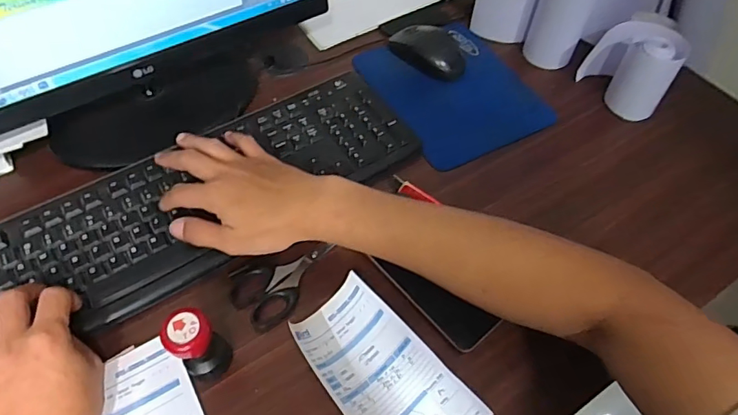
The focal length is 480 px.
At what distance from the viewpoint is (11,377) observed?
0.33 metres

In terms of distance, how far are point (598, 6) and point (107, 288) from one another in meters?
0.62

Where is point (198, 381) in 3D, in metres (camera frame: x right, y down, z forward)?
(-0.142, 0.145, 0.400)

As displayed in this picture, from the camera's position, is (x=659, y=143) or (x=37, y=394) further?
(x=659, y=143)

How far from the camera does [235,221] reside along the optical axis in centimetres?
40.5

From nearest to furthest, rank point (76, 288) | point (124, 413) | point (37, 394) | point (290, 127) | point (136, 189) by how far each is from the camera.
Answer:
point (37, 394)
point (124, 413)
point (76, 288)
point (136, 189)
point (290, 127)

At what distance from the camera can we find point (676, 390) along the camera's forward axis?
0.29 meters

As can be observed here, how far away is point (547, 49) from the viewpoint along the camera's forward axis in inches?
24.76

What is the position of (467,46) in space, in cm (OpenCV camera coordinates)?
(13.4, -21.8, 65.2)

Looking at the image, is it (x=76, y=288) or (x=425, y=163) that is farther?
(x=425, y=163)

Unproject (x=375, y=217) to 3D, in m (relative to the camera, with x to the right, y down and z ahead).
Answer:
(0.005, 0.008, 0.394)

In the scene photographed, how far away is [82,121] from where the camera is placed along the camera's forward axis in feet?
1.77

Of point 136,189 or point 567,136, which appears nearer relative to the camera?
point 136,189

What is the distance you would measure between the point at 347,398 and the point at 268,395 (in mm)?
68

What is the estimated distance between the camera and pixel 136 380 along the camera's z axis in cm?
39.9

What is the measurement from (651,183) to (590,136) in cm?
9.4

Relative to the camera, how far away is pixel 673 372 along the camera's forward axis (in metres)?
0.30

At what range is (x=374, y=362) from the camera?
414 millimetres

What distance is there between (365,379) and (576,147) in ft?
1.19

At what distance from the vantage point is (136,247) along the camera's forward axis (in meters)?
0.45

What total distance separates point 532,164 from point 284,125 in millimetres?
286

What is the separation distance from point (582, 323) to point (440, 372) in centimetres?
11.8

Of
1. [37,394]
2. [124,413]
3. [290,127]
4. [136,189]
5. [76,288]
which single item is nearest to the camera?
[37,394]
